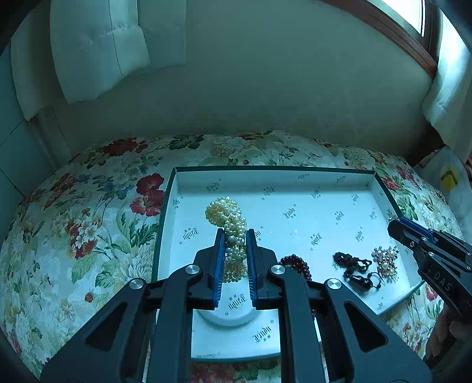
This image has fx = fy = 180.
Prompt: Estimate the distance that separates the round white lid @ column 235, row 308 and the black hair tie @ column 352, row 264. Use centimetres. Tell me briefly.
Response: ~14.2 cm

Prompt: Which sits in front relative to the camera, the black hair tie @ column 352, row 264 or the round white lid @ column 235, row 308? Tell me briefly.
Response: The round white lid sits closer.

